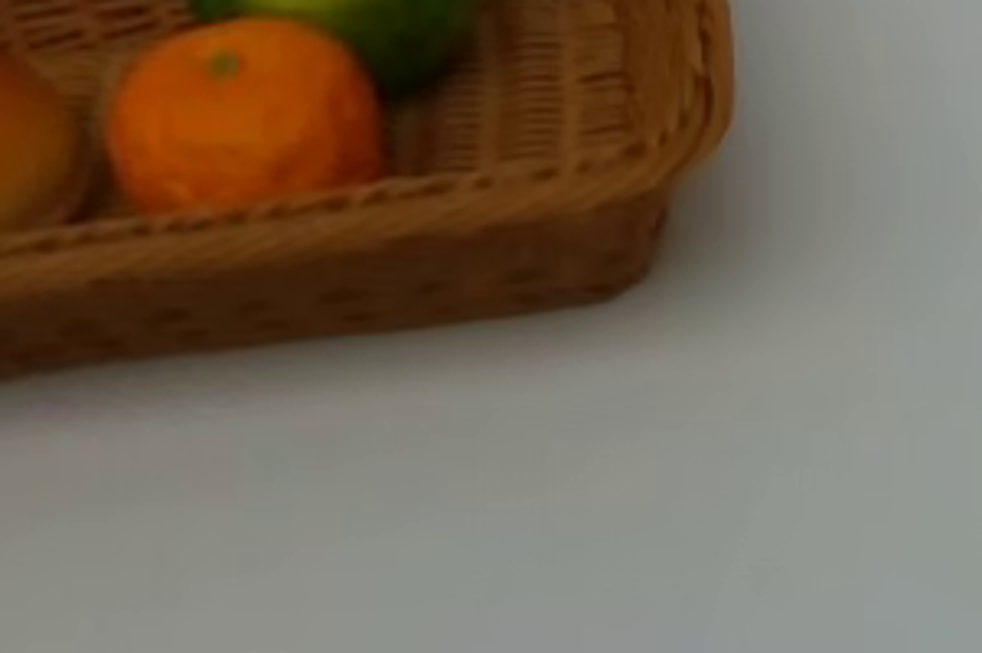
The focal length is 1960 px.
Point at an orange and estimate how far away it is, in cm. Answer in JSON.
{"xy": [239, 112], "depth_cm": 52.0}
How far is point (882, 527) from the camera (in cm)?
48.3
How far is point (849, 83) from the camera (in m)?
0.602
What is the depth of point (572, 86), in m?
0.603
